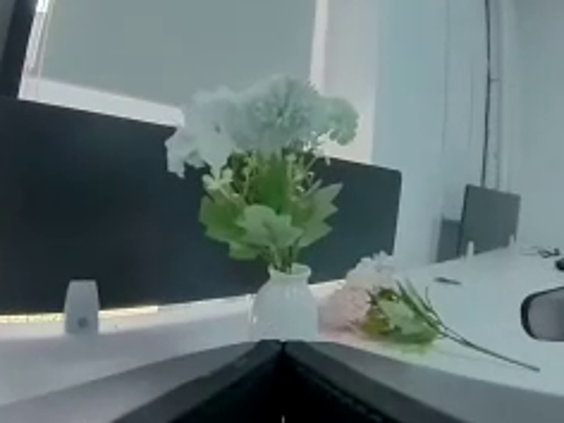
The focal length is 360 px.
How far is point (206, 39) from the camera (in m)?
0.754
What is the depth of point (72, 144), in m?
0.362
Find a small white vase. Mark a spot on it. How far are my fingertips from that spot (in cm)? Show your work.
Where the fingertips would meet: at (300, 334), depth ~ 11.0 cm
Small white vase: at (283, 307), depth ~ 28.9 cm
Ahead = object depth - fingertip depth = 28.9 - 11.0 = 17.9 cm
Right of the fingertips ~ -0.2 cm
Down from the fingertips ~ 6.2 cm
Total distance = sqrt(ahead**2 + right**2 + down**2) = sqrt(17.9**2 + (-0.2)**2 + 6.2**2) = 18.9 cm
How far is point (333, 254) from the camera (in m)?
0.662
